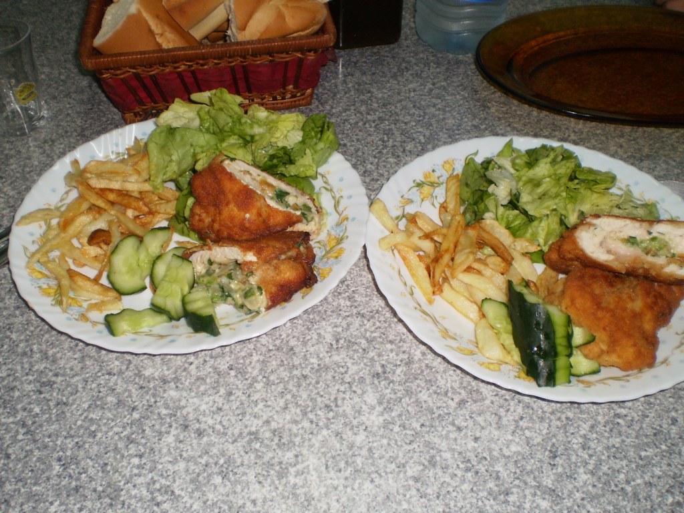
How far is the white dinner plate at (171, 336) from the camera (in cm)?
51.2
